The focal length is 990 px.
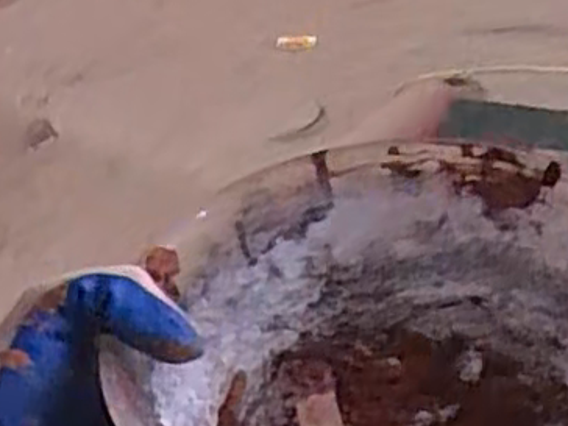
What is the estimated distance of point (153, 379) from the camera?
1.262 ft

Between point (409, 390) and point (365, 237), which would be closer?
point (409, 390)

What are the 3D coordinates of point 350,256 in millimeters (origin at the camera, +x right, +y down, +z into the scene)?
(31, 21, 462)

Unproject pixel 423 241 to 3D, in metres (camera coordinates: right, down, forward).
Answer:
(0.065, 0.013, 0.458)

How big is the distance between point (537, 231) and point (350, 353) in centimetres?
9.9

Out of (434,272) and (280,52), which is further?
(280,52)

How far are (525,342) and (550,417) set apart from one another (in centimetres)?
4.3

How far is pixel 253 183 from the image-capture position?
44.4 centimetres

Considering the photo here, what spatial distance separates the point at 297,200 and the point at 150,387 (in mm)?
116

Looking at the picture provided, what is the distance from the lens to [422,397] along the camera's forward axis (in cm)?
41.2

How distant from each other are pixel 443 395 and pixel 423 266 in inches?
2.80

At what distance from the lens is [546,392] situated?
40.6 cm

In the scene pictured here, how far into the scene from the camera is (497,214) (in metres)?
0.441

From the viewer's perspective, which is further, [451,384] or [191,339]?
[451,384]

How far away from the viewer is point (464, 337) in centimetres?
43.8

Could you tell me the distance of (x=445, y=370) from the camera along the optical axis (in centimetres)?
42.4

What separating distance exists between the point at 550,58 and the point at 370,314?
7.424 ft

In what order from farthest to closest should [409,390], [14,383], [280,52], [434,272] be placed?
1. [280,52]
2. [434,272]
3. [409,390]
4. [14,383]

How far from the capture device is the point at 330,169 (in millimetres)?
452

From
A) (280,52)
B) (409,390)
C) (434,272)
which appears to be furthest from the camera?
(280,52)

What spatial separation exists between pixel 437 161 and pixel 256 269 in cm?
9.5

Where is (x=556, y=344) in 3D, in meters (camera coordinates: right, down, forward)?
(0.119, 0.057, 0.422)

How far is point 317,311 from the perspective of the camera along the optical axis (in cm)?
45.8
